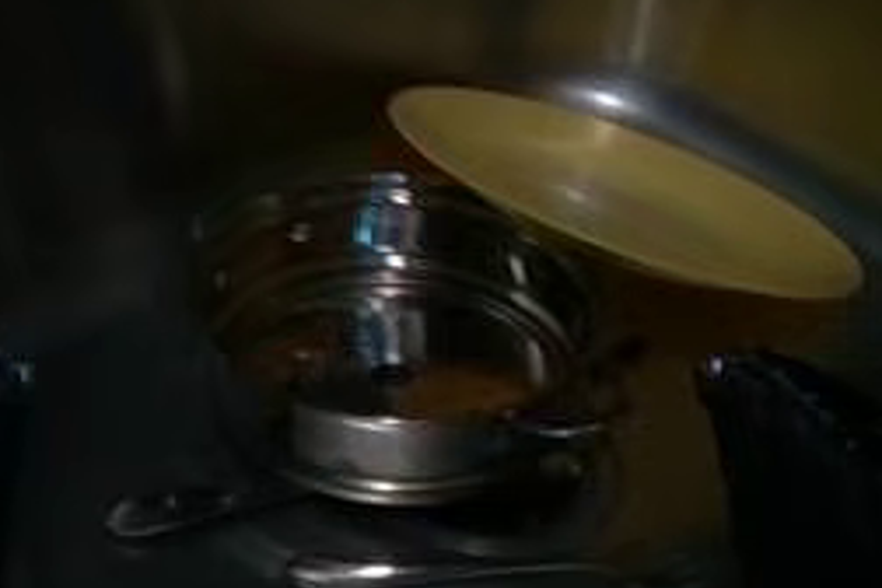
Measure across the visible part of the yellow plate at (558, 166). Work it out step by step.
Actual size: about 20.9 cm
Opposite edges: (394, 101), (856, 286)
Size in the image = sqrt((856 - 394)^2 + (286 - 101)^2) = 498 px
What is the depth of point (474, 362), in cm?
58.9
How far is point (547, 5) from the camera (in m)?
0.69
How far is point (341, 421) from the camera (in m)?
0.52
